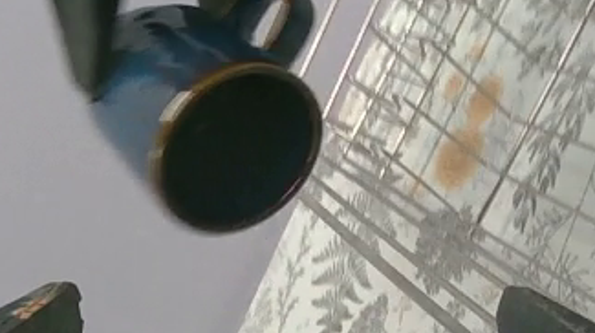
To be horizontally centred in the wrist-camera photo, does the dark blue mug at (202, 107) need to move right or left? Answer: right
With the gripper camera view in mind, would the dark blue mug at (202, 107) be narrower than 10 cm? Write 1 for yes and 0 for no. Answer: 1
